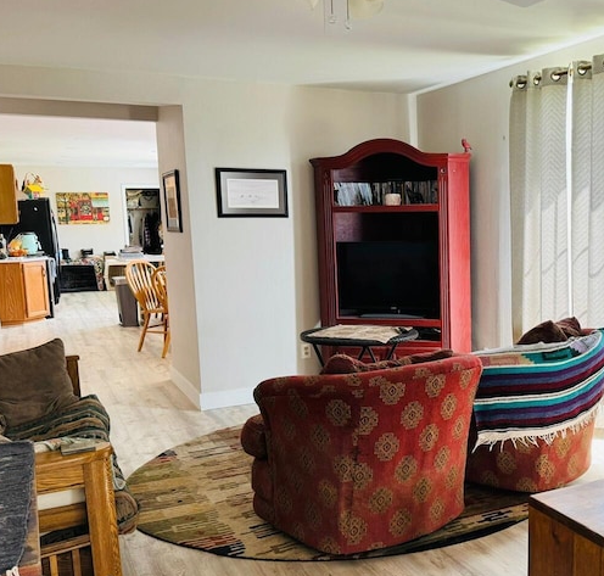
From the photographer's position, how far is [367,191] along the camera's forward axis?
4642 mm

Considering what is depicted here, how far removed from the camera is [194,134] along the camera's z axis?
4.29 metres

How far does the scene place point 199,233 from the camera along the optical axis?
436 cm

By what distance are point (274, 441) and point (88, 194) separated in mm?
10586

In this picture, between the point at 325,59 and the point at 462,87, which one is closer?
the point at 325,59

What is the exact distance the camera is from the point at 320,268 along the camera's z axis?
4.72 m

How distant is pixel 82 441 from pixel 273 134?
305 cm

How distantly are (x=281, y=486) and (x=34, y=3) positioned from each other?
229 cm

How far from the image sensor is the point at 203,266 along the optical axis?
439 centimetres

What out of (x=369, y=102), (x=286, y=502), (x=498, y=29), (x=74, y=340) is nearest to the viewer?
(x=286, y=502)

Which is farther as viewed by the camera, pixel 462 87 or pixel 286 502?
pixel 462 87

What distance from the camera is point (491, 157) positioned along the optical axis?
4333mm

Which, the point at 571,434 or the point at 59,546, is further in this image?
the point at 571,434

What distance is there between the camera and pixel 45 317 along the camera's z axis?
888 centimetres

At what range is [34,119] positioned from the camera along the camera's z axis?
617 cm

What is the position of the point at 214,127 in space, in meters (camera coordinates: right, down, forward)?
(-0.60, -1.11, 4.34)

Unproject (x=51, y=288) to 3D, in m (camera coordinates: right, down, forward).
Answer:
(-3.62, 0.00, 9.14)

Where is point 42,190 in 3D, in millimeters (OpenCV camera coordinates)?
(-4292, -1609, 10442)

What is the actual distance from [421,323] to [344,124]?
1.66 metres

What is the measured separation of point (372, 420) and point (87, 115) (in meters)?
3.59

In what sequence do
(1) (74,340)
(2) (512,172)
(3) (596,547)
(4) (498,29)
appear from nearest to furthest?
(3) (596,547)
(4) (498,29)
(2) (512,172)
(1) (74,340)

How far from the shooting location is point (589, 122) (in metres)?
3.43

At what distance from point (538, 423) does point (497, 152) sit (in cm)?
220
